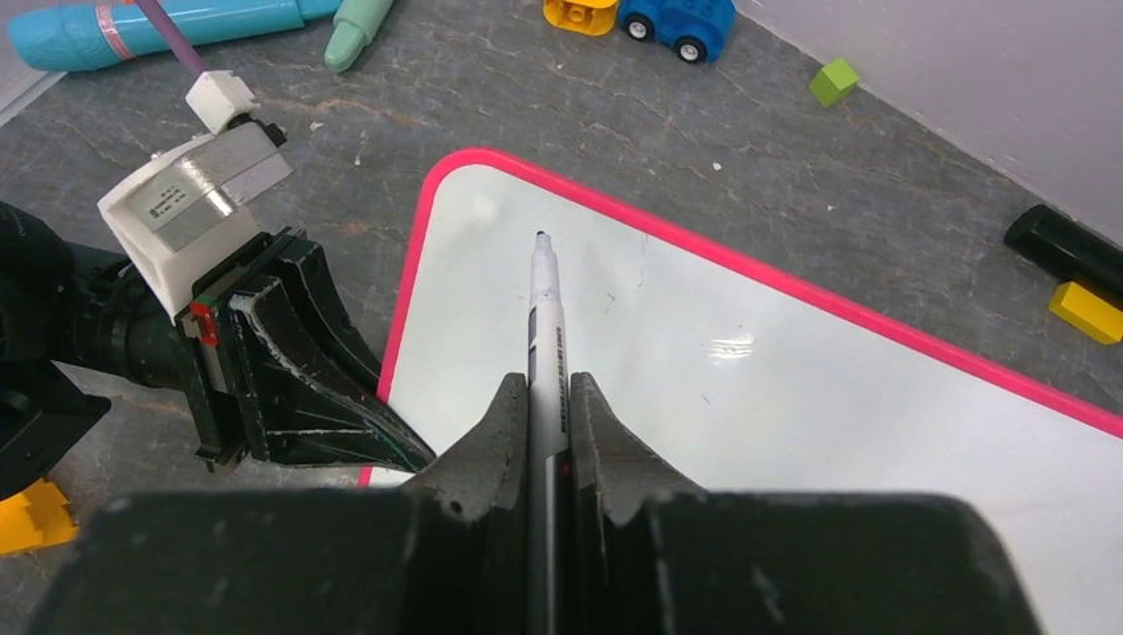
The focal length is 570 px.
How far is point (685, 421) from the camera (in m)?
0.238
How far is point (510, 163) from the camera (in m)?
0.215
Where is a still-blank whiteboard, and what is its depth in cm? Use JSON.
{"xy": [785, 393], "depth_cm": 21.8}
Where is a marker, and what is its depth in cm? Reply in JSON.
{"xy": [547, 373], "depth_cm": 13.4}
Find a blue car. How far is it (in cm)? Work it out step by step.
Pixel: (687, 25)
Opposite edges: (625, 31), (729, 31)
Span in the image = 729 - 625 = 104 px
True span ≈ 8.6 cm
Depth = focal length · true span / span in the image = 570 · 8.6 / 104 = 47.1 cm
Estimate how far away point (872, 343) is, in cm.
20.1
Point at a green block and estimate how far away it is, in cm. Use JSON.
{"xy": [836, 80], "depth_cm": 47.2}
